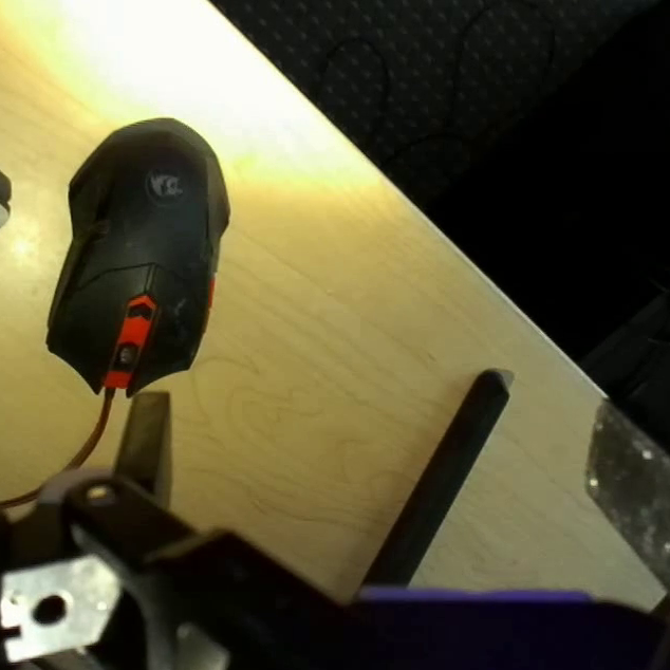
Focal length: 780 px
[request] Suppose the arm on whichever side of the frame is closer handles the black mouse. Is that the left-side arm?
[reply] Yes
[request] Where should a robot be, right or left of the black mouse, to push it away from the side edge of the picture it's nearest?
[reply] Left
